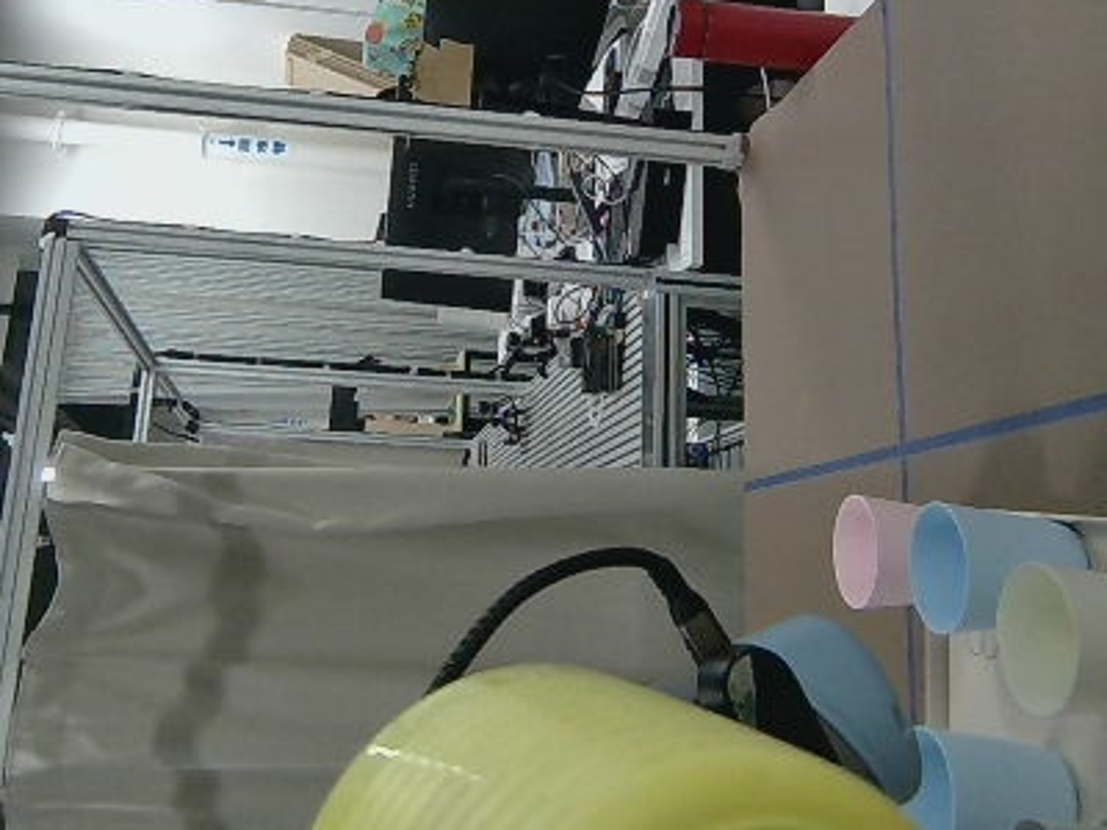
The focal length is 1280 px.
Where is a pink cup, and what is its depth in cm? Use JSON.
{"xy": [873, 529], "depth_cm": 86.0}
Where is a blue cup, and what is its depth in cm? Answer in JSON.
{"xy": [983, 784], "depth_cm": 72.5}
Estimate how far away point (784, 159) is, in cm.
135.6
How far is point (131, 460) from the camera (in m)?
1.875
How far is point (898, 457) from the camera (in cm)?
102.3
